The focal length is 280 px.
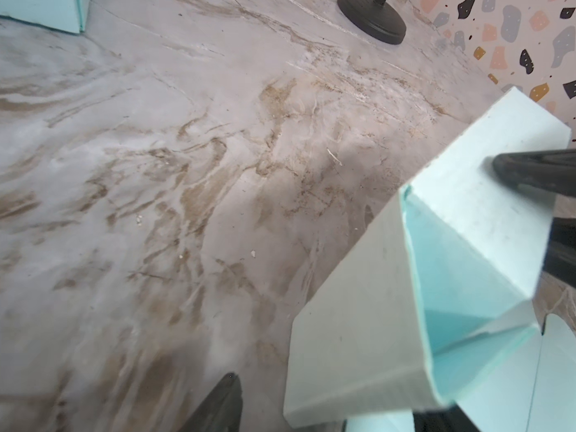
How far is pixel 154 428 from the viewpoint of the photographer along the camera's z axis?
0.360ft

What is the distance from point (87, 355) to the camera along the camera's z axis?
118 millimetres

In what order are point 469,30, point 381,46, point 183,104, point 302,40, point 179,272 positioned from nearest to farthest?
point 179,272 → point 183,104 → point 302,40 → point 381,46 → point 469,30

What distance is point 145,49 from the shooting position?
0.228 meters

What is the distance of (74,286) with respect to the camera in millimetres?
130

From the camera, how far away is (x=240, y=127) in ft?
0.702

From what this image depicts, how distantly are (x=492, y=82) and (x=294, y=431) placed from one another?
627 mm

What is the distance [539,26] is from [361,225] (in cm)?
61.0

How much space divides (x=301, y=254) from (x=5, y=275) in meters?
0.128

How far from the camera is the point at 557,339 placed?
192 millimetres

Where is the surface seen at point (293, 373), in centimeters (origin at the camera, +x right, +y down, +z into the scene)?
(0.3, 6.7, 12.3)

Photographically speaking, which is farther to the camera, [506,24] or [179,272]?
[506,24]

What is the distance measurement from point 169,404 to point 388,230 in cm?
10.8

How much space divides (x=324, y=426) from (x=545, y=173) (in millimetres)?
128

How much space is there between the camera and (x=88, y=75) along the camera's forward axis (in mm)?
197

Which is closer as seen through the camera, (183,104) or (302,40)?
(183,104)

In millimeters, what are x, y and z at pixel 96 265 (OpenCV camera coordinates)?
(-84, 21, 137)

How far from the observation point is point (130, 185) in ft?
0.536

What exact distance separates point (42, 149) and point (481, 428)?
275mm

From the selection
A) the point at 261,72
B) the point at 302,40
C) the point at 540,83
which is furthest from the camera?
the point at 540,83

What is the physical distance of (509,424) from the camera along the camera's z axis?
144mm

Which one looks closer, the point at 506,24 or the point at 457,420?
the point at 457,420

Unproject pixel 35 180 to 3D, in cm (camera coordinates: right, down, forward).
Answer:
(-11.8, -1.5, 15.1)
